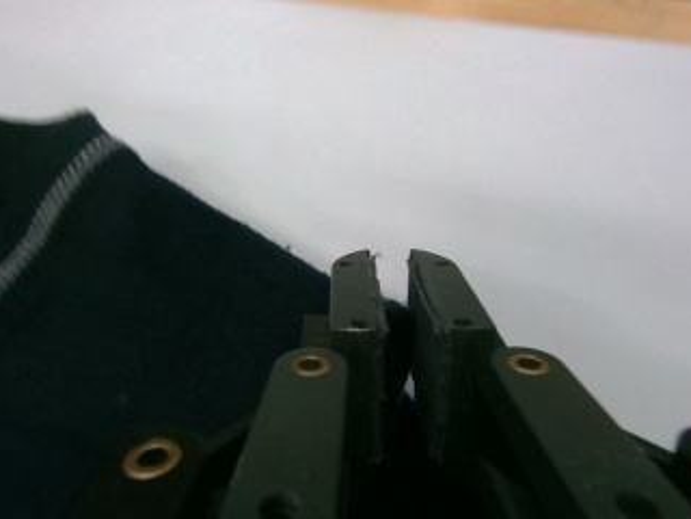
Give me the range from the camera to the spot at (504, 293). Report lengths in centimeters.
around 13.7 centimeters
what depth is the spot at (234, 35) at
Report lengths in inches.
around 9.9 inches
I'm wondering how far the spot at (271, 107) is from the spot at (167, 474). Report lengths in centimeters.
around 17.9 centimeters
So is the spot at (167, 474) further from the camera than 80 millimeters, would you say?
nope
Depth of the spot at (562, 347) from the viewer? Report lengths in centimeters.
around 12.6 centimeters
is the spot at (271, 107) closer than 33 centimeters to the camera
yep
